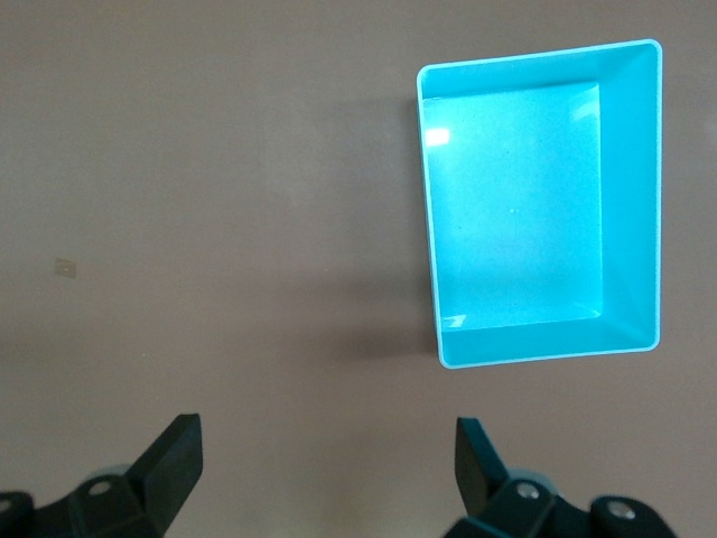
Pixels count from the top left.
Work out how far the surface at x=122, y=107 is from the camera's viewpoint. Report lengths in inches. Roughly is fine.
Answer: 21 inches
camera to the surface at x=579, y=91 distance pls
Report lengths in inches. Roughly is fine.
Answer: 21 inches
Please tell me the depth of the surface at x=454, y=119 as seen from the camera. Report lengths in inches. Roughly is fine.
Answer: 21 inches
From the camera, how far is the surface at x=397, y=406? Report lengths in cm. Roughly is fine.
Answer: 59 centimetres
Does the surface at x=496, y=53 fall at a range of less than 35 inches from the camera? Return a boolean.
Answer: true
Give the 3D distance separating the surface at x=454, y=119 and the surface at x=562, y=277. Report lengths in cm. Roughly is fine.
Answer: 25 centimetres
